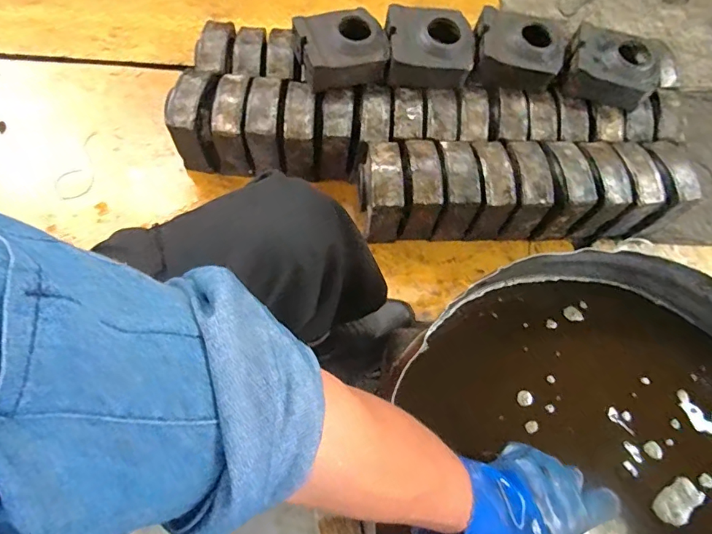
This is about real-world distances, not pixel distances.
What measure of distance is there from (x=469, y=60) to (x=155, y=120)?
78.4 centimetres

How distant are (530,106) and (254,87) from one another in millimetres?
615

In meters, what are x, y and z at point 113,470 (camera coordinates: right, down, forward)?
(-0.092, 0.077, 0.173)

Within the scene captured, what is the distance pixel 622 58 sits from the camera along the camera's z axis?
100.0 cm

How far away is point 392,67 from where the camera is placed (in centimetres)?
98.8

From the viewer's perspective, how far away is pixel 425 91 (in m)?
1.027

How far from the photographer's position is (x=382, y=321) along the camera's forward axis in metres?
0.894

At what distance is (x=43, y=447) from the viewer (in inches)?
6.15

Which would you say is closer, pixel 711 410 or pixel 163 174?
pixel 711 410

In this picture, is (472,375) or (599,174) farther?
(599,174)

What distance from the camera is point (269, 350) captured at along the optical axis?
0.707ft

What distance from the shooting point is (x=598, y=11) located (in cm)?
146.7

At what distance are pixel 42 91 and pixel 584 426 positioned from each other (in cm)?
147.5

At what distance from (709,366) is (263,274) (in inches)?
25.22

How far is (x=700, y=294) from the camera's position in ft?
2.006

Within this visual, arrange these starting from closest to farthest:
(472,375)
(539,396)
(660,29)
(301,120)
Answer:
(539,396)
(472,375)
(301,120)
(660,29)

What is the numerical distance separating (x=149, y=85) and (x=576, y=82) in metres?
1.092

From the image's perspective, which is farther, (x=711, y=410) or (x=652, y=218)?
(x=652, y=218)

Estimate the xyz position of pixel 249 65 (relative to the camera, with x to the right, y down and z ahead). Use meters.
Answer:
(-0.245, -0.464, 1.045)

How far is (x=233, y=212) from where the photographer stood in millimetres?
414

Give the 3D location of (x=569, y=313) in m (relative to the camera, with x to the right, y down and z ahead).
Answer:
(0.307, 0.067, 0.654)

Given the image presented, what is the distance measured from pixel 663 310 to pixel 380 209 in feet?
1.663

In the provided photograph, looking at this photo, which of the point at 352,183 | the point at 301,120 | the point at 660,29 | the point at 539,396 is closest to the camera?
the point at 539,396
